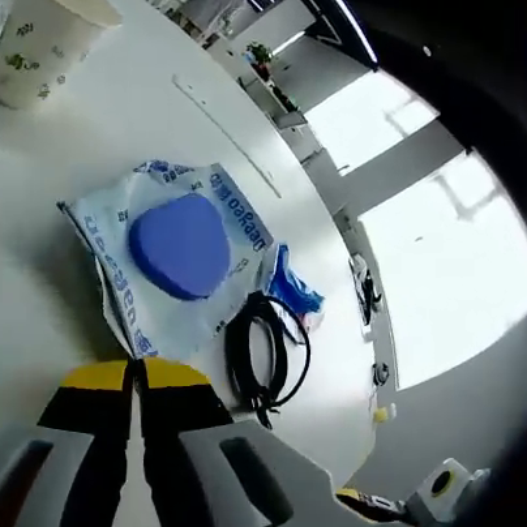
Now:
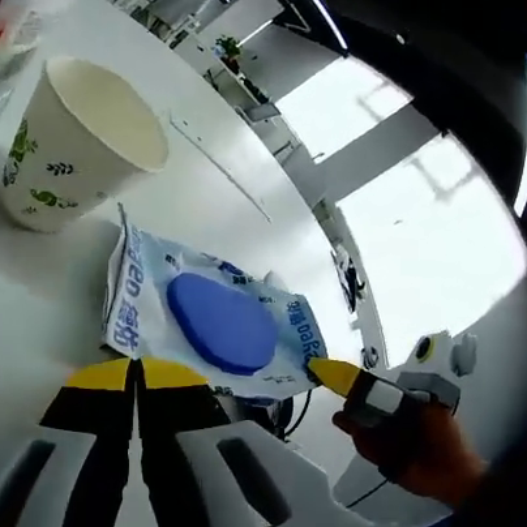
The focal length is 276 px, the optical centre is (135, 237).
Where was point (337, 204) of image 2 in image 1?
[359, 218]
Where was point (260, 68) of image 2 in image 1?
[291, 79]
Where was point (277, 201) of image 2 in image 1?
[288, 181]
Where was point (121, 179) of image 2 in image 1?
[73, 31]
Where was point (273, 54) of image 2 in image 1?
[305, 66]
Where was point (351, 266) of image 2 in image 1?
[368, 278]
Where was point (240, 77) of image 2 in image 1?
[270, 85]
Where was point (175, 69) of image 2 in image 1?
[192, 53]
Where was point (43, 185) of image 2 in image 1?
[14, 49]
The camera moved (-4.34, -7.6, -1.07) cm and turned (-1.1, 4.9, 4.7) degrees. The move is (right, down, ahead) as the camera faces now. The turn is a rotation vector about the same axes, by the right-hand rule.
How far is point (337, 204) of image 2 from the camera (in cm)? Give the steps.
Match in image 1: (359, 218)
Lens distortion: too large to triangulate
Depth by eye ~ 237.1 cm
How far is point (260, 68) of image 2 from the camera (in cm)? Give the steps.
Match in image 1: (291, 79)
Lens distortion: too large to triangulate
Depth by eye ~ 438.2 cm
